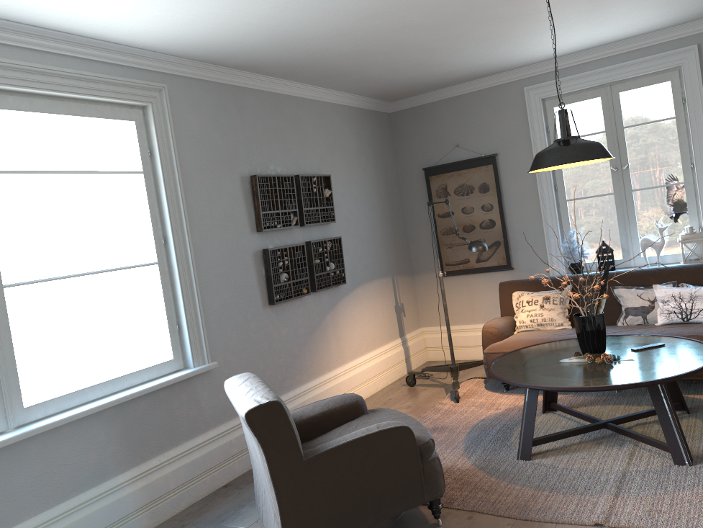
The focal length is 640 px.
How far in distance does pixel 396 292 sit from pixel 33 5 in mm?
4229

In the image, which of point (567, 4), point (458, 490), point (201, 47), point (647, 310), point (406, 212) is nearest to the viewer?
point (458, 490)

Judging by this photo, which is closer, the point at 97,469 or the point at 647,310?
the point at 97,469

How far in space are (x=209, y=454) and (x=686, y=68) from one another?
4783 mm

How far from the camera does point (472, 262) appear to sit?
6406mm

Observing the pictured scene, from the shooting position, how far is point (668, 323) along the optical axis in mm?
4736

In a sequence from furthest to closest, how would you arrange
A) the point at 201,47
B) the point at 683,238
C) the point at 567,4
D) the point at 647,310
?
the point at 683,238
the point at 647,310
the point at 567,4
the point at 201,47

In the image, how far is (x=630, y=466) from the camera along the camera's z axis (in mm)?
3408

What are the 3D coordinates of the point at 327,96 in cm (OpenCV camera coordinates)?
(-21, -149, 565)

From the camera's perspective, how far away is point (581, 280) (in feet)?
12.5

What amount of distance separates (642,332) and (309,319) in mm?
2485

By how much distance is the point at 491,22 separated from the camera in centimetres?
435

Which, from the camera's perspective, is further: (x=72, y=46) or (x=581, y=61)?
(x=581, y=61)

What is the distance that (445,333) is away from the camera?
21.8ft

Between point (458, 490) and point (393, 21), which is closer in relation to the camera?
point (458, 490)

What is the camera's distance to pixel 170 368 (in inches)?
154

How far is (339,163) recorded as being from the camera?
576cm

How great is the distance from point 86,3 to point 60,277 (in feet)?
4.51

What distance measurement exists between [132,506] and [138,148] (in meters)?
2.05

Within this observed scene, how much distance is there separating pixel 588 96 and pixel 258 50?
3153 millimetres

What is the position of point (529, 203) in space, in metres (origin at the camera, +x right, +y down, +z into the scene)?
(1.69, -0.58, 6.08)

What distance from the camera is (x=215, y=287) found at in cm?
425

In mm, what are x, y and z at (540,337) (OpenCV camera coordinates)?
(1468, 571, 4980)
